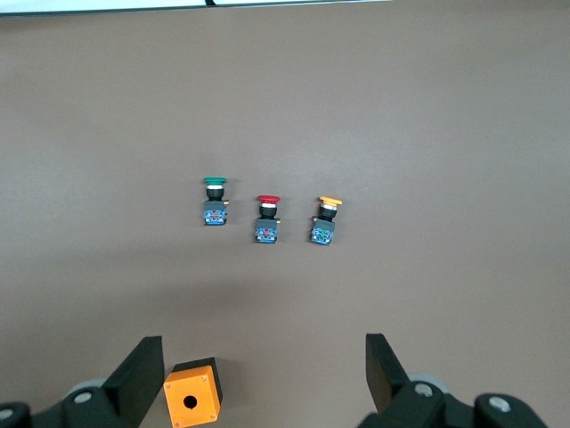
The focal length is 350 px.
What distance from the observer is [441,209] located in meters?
0.605

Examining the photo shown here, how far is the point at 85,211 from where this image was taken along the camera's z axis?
588 millimetres

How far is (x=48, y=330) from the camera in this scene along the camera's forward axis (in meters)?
0.595

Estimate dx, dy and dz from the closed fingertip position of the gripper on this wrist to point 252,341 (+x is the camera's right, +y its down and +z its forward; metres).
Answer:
(-0.050, 0.162, 0.443)

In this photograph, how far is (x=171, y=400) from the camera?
0.543 m

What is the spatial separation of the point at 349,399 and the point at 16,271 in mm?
625

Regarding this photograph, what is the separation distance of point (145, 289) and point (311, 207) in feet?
1.054

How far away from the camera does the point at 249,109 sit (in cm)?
58.7

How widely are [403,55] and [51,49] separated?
1.951 feet

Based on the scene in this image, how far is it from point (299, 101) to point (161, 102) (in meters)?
0.234

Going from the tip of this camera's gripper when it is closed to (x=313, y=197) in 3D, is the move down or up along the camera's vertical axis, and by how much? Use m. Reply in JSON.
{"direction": "up", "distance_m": 0.091}

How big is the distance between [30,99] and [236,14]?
37.5 centimetres

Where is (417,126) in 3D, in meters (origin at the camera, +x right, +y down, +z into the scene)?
(0.226, -0.155, 0.596)

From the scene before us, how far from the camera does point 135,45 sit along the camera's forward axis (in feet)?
1.888

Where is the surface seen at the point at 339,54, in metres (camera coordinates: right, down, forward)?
(0.090, -0.274, 0.586)

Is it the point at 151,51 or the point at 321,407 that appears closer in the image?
the point at 151,51

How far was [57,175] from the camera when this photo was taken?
58.3 cm

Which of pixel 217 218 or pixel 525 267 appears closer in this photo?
pixel 217 218

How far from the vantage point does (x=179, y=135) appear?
586mm

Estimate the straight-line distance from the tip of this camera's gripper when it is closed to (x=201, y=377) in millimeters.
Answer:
446

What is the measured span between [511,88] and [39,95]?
810 millimetres

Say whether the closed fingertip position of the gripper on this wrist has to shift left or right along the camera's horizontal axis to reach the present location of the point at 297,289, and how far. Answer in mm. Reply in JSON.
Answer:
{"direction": "right", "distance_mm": 30}

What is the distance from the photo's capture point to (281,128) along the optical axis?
0.590 metres

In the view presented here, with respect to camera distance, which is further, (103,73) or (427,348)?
(427,348)

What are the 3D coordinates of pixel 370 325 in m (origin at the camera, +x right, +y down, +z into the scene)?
(0.149, 0.196, 0.612)
